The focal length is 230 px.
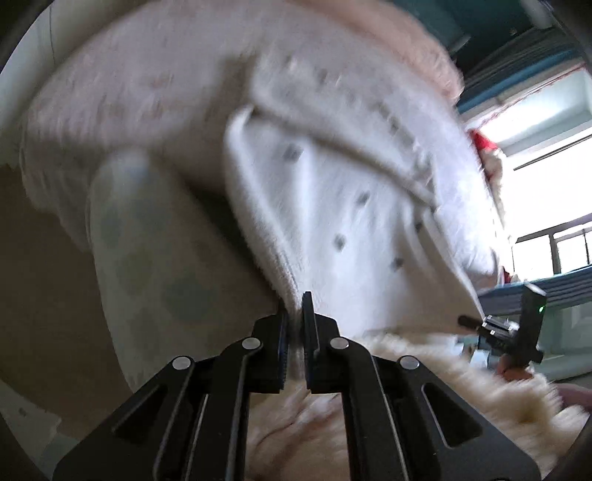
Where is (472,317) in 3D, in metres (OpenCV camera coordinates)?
(0.313, 0.133, 0.295)

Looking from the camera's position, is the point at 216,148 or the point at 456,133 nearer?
the point at 216,148

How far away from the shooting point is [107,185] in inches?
7.59

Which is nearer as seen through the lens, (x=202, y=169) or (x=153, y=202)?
(x=153, y=202)

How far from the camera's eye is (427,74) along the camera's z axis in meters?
1.003

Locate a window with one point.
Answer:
[555,252]

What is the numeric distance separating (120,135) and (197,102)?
4.97 inches

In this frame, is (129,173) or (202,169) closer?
(129,173)

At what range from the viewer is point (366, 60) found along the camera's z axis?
60.9 centimetres

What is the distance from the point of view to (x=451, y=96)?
46.58 inches

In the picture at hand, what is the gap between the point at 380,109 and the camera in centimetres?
50.8

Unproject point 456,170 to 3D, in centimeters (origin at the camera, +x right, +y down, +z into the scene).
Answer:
(67.4, -30.0, 74.3)

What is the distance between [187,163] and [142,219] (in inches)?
3.64

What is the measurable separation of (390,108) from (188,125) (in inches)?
22.49

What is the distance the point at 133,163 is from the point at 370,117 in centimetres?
49.0

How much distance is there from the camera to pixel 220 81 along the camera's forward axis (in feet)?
0.976

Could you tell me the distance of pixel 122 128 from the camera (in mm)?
210

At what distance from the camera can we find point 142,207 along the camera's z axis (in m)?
0.212
